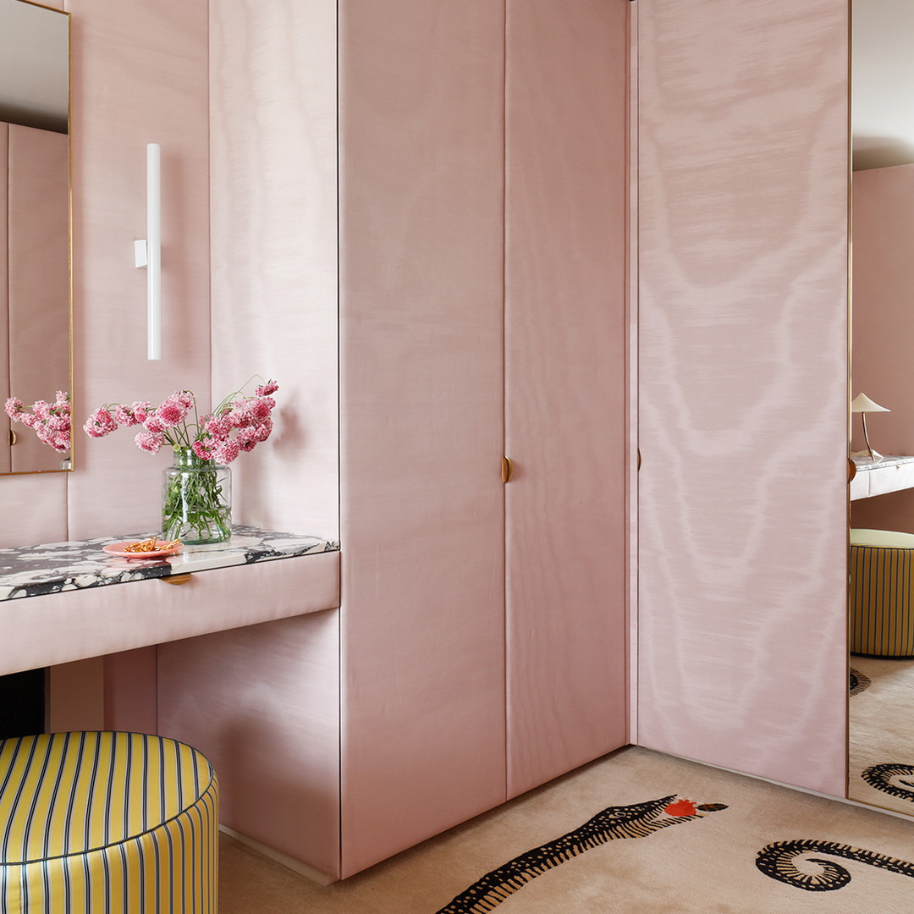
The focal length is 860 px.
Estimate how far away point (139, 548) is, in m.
1.642
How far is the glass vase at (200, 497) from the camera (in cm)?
179.7
